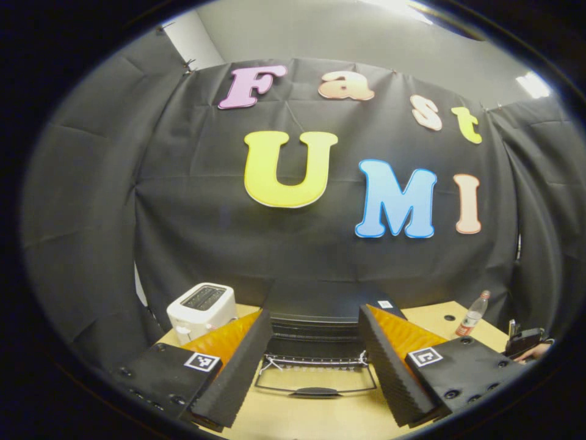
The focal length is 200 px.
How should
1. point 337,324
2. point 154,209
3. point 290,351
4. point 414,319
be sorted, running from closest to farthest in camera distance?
point 337,324 < point 290,351 < point 414,319 < point 154,209

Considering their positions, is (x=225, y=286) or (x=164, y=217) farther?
(x=164, y=217)

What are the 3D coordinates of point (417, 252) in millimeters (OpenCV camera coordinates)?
(499, 145, 659)

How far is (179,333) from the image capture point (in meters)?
0.360

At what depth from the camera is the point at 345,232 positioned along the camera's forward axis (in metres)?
0.676

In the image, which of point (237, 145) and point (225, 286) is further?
point (237, 145)

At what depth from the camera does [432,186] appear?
0.633m

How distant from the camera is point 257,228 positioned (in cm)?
69.7

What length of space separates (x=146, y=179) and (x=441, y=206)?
1.300 m

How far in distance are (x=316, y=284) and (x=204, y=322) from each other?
1.156ft

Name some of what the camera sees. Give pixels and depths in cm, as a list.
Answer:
- oven [314,324]: 36.0 cm

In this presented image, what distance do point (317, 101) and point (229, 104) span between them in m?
0.395

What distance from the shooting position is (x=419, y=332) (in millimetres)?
81

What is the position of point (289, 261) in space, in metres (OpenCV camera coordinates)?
(-0.016, 0.174, 0.701)

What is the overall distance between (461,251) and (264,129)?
1049mm

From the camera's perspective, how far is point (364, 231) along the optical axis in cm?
67.1

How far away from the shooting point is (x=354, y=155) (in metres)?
0.659

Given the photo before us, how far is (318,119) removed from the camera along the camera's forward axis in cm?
66.7
